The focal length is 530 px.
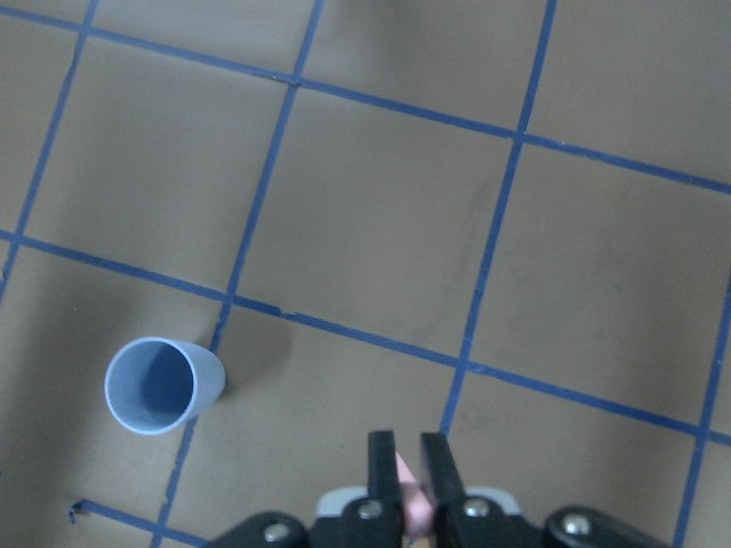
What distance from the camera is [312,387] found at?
20.92 inches

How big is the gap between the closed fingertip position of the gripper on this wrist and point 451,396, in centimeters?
37.5

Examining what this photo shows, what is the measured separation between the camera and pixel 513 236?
0.534 m

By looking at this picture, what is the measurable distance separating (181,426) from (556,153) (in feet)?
1.541

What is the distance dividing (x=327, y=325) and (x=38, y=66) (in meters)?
0.429

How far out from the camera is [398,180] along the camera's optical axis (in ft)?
1.791

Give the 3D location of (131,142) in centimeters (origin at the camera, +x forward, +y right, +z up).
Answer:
(56.7, -25.2, 14.1)

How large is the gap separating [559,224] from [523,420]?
0.197 m

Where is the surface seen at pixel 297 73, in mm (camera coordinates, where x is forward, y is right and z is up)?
(563, -74, 213)

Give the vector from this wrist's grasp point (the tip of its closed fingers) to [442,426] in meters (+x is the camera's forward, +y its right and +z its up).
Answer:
(0.361, 0.061, -0.092)

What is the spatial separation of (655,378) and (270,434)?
380mm

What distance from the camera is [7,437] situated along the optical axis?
21.46 inches

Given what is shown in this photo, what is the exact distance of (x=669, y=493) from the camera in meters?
0.502

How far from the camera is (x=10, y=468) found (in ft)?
1.778

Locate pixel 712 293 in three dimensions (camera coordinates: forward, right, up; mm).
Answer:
(518, 336, -19)

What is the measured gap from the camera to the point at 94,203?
0.563 meters

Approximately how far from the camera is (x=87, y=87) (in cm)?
57.5

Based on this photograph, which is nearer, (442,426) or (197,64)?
(442,426)

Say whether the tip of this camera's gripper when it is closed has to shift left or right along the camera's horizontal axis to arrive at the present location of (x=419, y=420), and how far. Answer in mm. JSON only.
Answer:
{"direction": "right", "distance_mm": 39}

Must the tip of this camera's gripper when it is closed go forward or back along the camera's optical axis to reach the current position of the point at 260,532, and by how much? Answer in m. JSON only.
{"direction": "back", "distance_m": 0.057}

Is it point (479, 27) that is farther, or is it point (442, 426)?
point (479, 27)

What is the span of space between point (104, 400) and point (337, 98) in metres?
0.394

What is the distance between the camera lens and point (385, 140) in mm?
551

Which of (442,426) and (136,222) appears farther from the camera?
(136,222)

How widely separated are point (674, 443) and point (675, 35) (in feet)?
1.346
